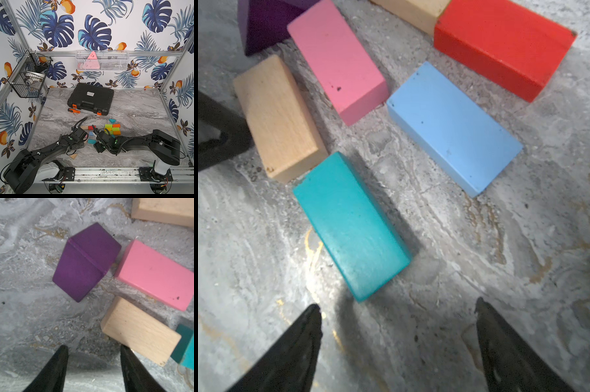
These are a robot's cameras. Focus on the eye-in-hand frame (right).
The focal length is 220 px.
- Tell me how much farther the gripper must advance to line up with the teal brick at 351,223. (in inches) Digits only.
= 0.7
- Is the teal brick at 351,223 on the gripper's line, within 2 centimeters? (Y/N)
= N
